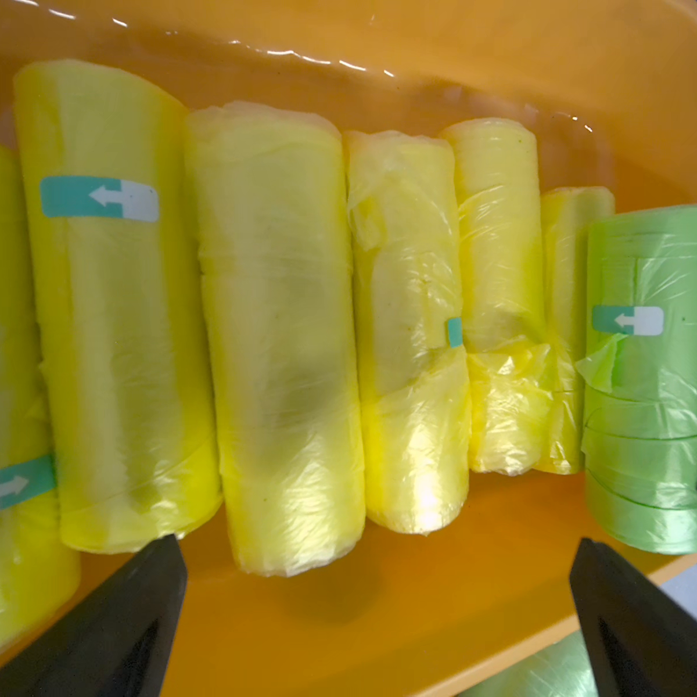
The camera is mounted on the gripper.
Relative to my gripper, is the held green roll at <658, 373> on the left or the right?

right

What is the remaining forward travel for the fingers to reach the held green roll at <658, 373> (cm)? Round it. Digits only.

7

